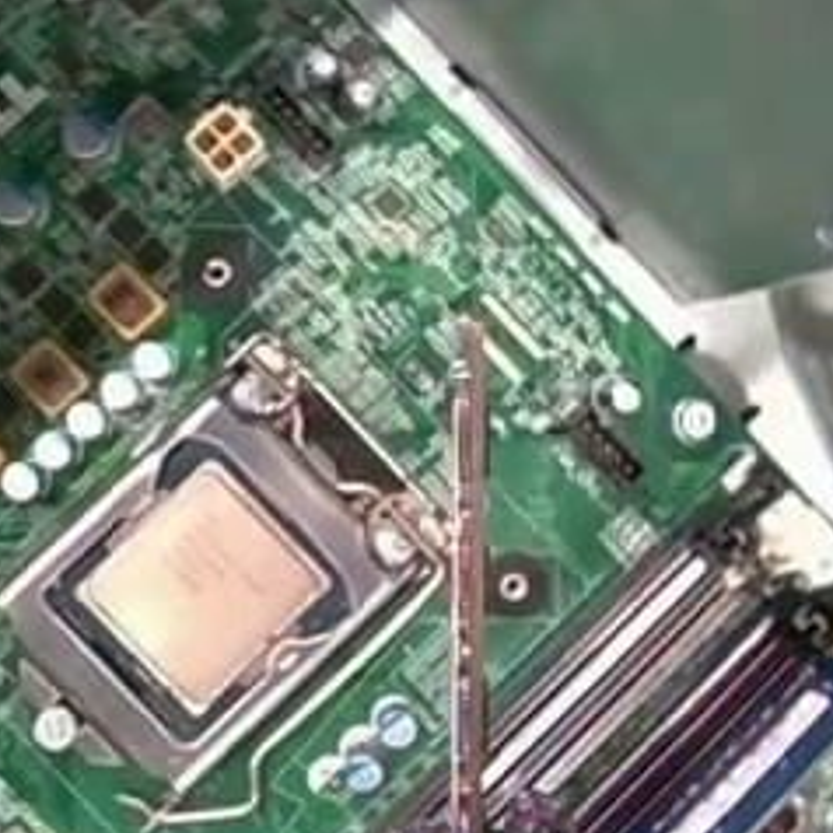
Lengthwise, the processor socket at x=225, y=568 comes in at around 66 millimeters.
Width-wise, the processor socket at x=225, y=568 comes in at 46 millimeters.
